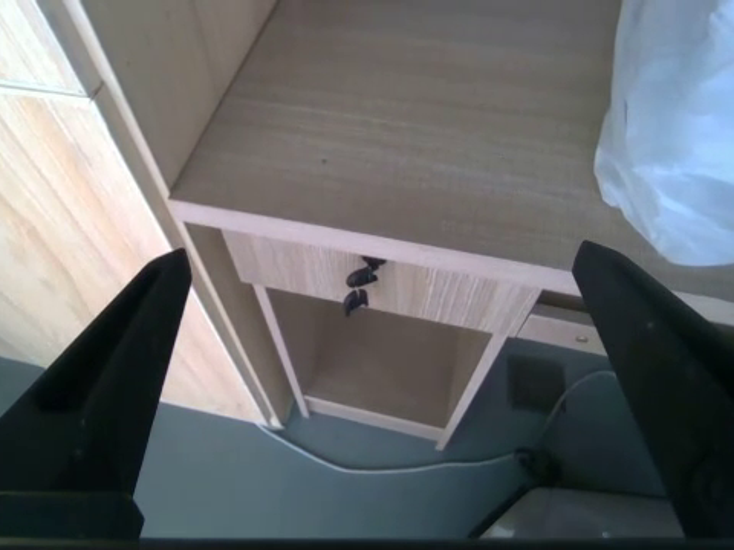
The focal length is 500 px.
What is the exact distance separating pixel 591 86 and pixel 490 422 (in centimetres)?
73.3

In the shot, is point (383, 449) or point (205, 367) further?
point (383, 449)

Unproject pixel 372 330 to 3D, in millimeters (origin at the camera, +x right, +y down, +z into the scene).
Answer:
(9, 116, 1014)

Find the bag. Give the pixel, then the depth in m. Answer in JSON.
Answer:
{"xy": [716, 138], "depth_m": 0.311}

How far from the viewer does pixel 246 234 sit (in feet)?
1.507

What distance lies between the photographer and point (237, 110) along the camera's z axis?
0.472m

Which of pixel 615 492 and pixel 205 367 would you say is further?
pixel 615 492

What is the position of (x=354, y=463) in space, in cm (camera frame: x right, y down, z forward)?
(-2.8, 38.6, 99.6)

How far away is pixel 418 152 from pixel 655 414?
0.373 meters

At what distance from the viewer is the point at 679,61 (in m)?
0.335

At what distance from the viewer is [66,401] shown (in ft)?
0.258

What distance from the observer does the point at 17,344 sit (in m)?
0.836

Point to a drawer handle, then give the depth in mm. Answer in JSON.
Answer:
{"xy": [361, 283], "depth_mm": 447}

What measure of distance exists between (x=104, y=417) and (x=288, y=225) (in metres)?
0.334

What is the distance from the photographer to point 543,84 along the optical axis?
501mm

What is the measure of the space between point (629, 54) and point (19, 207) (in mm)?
549

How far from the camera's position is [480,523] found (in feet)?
3.098

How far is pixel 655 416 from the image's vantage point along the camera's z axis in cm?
10.0
